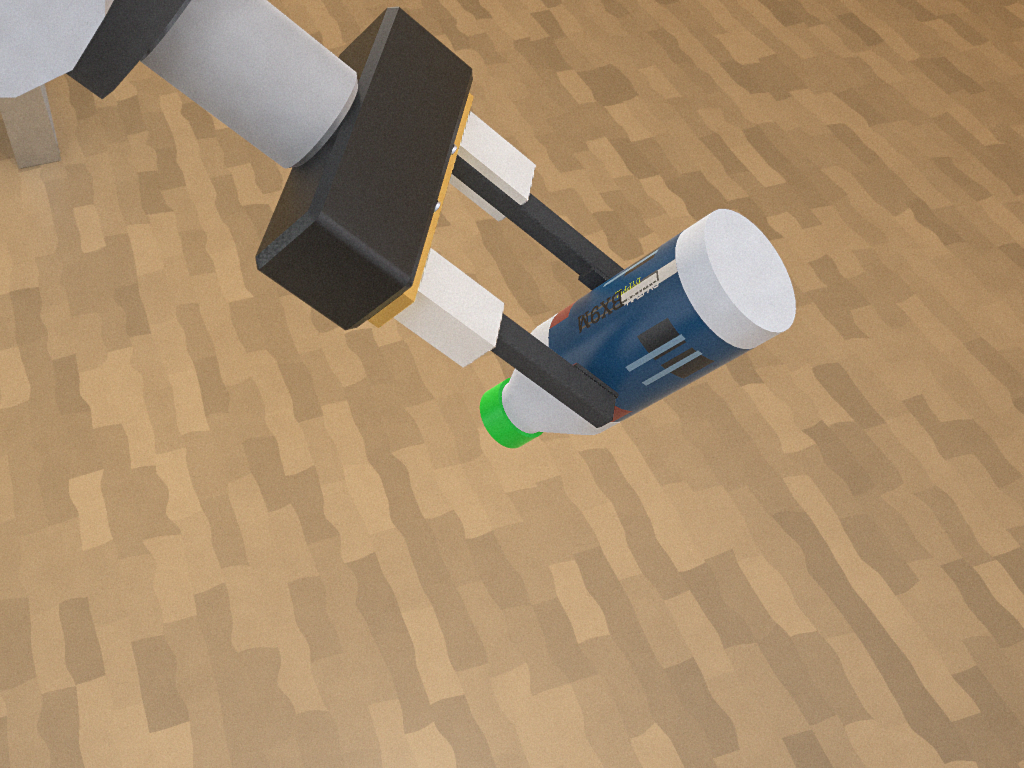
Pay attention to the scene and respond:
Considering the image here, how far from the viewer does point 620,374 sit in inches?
20.68

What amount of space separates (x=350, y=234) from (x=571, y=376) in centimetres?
11.9

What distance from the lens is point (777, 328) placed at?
502mm

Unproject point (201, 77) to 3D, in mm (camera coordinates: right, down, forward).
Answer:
(-108, -106, 450)

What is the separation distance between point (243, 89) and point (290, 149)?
0.03 meters

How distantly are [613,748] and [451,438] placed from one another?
61.3 cm

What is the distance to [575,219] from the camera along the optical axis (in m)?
2.55

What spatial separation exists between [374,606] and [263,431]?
41.2 cm

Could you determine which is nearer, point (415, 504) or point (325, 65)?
point (325, 65)

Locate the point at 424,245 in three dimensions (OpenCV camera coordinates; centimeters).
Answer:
(-3.2, -5.1, 47.8)

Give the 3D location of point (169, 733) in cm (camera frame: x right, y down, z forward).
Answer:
(-45.7, 46.6, 173.0)

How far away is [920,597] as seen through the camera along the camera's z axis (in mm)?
1886

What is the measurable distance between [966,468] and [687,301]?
171.2cm

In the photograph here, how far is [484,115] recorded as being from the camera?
2826 mm

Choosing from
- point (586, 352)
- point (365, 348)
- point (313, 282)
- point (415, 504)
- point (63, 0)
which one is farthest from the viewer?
point (365, 348)

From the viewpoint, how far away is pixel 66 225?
2545mm

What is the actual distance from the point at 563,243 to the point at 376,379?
1.69m

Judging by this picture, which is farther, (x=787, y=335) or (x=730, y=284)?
(x=787, y=335)

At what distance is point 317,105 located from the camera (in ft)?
1.51

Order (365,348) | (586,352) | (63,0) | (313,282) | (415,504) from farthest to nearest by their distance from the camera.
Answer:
(365,348)
(415,504)
(586,352)
(313,282)
(63,0)

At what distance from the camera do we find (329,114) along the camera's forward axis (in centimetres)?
46.4

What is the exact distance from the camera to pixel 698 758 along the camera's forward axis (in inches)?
66.91
